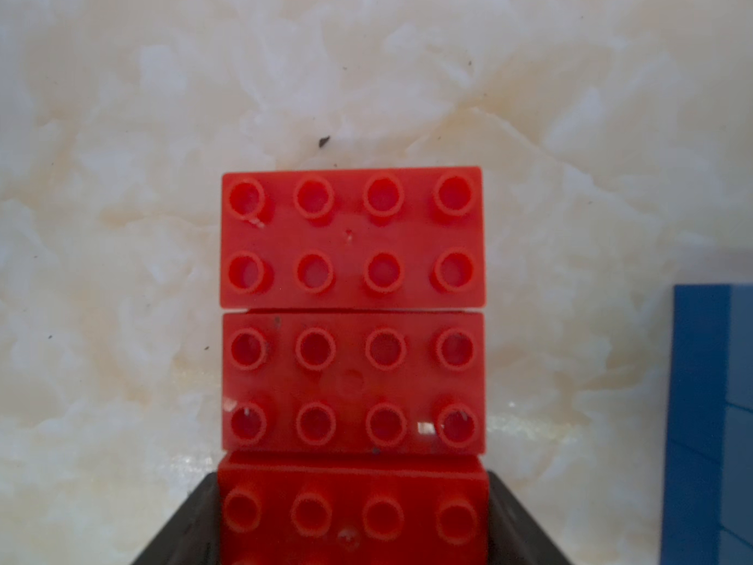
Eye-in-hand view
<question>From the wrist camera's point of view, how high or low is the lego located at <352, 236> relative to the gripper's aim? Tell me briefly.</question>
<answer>Looks like 61 mm up.</answer>
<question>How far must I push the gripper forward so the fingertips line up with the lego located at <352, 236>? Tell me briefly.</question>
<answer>About 19 mm.</answer>
